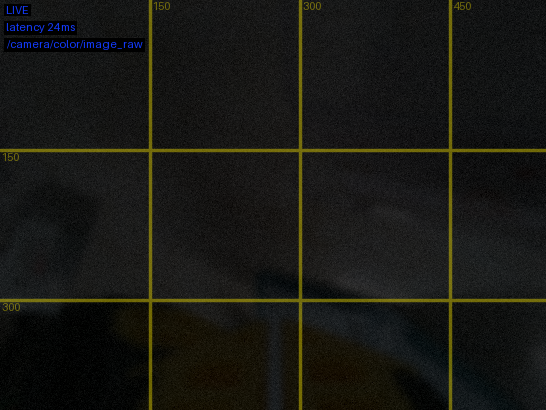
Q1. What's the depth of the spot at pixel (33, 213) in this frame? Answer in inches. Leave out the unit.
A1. 4.6

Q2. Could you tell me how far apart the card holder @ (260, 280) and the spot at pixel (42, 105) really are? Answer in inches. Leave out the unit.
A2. 13.6

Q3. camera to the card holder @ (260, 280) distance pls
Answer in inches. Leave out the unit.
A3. 8.5

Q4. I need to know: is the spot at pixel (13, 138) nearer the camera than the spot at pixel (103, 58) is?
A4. no

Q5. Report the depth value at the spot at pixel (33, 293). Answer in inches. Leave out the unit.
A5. 4.8

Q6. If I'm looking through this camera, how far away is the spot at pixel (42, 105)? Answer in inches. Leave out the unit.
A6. 14.9

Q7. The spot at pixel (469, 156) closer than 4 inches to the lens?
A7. no

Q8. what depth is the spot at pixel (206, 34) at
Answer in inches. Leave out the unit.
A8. 8.1

